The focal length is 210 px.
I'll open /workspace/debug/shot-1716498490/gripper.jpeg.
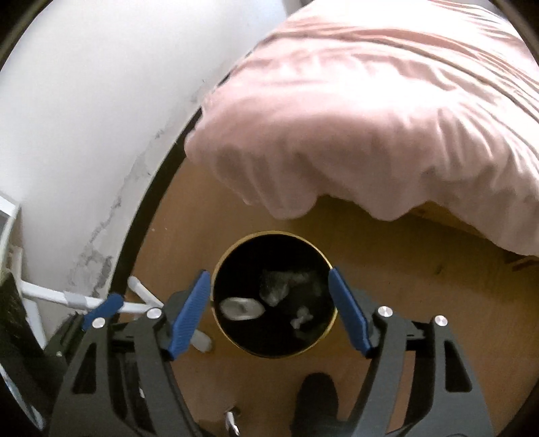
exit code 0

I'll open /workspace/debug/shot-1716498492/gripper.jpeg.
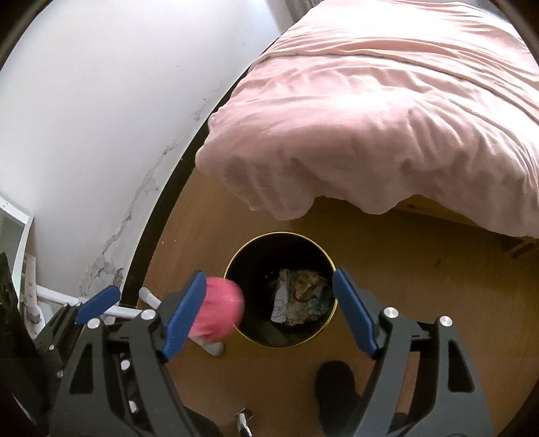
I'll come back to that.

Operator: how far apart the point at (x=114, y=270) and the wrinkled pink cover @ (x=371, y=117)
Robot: Looks like 1.046 m.
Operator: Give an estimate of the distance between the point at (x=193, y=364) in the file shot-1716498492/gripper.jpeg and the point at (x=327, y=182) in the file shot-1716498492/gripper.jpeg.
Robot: About 0.774 m.
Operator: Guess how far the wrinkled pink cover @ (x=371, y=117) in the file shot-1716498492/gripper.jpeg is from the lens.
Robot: Somewhere near 0.233 m.
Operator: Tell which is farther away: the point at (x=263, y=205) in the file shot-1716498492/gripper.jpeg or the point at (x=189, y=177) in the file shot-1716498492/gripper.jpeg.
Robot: The point at (x=189, y=177) in the file shot-1716498492/gripper.jpeg is further away.
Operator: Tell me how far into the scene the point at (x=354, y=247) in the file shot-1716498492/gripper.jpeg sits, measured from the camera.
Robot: Looks like 0.589 m.
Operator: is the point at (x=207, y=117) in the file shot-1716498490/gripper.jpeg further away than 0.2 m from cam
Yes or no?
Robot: Yes.
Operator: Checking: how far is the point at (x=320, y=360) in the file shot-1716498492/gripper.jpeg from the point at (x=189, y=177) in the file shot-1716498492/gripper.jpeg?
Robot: That's roughly 1.009 m.
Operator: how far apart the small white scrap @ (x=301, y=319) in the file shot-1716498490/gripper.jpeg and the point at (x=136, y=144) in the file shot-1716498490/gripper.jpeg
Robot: Best guess: 0.901 m.
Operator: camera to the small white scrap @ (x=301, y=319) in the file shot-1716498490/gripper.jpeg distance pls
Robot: It's about 0.470 m away.
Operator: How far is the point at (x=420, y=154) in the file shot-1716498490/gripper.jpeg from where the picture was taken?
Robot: The point at (x=420, y=154) in the file shot-1716498490/gripper.jpeg sits about 0.179 m away.
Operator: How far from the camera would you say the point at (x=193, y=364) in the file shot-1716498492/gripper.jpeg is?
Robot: 0.602 m from the camera.
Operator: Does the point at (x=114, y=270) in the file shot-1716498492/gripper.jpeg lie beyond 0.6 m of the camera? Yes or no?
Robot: Yes.
